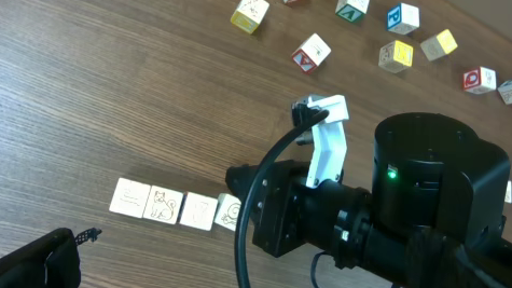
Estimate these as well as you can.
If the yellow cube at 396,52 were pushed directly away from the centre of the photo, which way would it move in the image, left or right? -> right
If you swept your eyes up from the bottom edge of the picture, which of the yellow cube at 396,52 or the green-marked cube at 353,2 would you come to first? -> the yellow cube
